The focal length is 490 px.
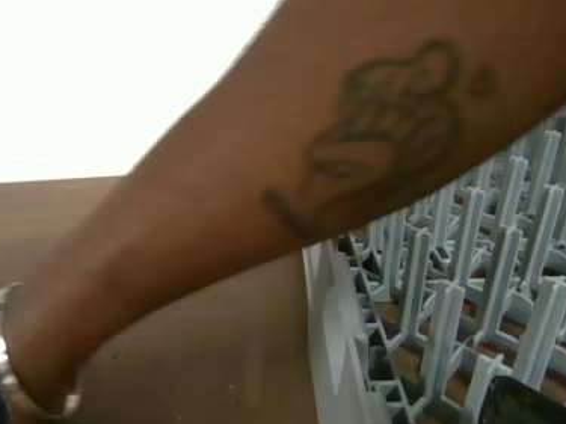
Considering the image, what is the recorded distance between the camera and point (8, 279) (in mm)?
425

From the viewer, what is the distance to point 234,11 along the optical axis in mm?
559

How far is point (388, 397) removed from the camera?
0.191 metres

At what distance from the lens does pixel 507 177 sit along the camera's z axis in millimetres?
415

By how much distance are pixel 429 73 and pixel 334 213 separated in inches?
2.00

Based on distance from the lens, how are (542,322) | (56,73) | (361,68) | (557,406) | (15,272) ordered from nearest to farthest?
(557,406) < (361,68) < (542,322) < (15,272) < (56,73)

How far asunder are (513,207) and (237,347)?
0.830 feet

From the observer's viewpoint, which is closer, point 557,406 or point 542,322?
point 557,406

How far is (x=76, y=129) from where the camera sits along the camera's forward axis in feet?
1.954

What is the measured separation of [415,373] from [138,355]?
0.190 metres

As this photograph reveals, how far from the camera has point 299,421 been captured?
11.63 inches

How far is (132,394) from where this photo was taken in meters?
0.312

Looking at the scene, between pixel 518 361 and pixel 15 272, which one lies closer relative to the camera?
pixel 518 361

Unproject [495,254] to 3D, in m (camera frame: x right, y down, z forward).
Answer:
(0.133, 0.027, 0.322)

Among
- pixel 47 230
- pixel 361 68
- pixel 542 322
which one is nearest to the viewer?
pixel 361 68

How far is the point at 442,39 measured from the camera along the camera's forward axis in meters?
0.136

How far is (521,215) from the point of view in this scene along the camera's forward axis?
44.7 centimetres

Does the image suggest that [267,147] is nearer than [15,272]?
Yes

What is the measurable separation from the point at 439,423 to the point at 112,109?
0.494 m

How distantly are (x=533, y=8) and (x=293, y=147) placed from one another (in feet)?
0.237

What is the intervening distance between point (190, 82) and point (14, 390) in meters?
0.468

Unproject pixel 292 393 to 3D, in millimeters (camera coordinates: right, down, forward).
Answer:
(5, 117, 316)

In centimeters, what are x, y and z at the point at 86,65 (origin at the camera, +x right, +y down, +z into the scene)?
(-23.3, -17.4, 56.3)
